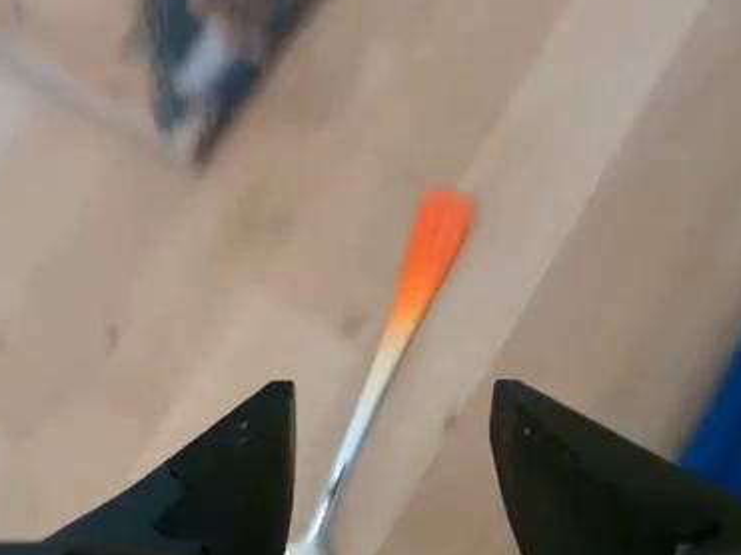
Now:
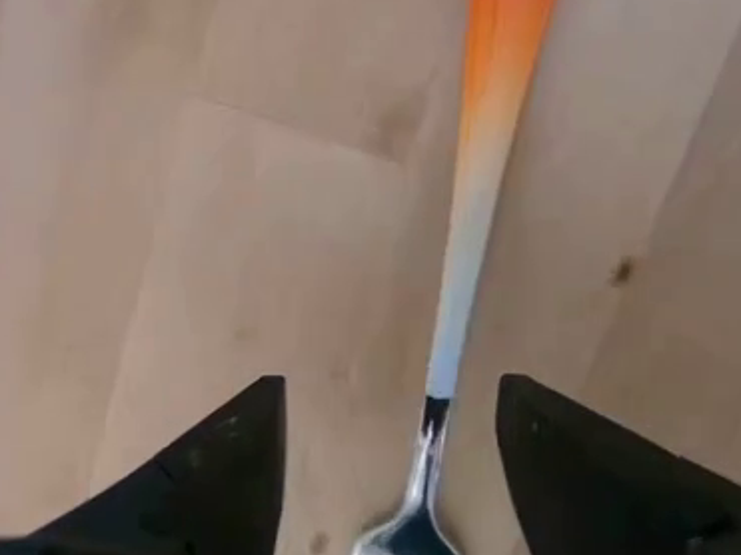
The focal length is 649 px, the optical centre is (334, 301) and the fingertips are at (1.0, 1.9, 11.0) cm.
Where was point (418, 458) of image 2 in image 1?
[321, 507]
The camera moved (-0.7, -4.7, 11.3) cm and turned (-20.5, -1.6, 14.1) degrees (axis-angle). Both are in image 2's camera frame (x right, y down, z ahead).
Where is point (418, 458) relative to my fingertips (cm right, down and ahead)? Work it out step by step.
In image 1: (321, 507)
Lens distortion: small
Without the rotation = (321, 507) rotated by (20.5, 1.6, -14.1) degrees = (360, 265)
Disparity in y = 265 - 458 = -193 px
Pixels from centre = 265 - 301 = -36 px
Depth = (focal length * move down - pixels from centre * move ahead) / disparity = (649 * (-4.7) - (-36) * 11.3) / (-193) = (-3050.3 - (-406.8)) / (-193) = -2643.5 / (-193) = 13.7 cm
Right of the camera = (x - centre x) * depth / focal length = (418 - 334) * 13.7 / 649 = 1.8 cm
Down from the camera = (y - centre y) * depth / focal length = (458 - 301) * 13.7 / 649 = 3.3 cm
From the fingertips = (right, down, depth) - fingertips = (1.8, 3.3, 13.7) - (1.0, 1.9, 11.0) = (0.8, 1.4, 2.7) cm
Between the fingers? no
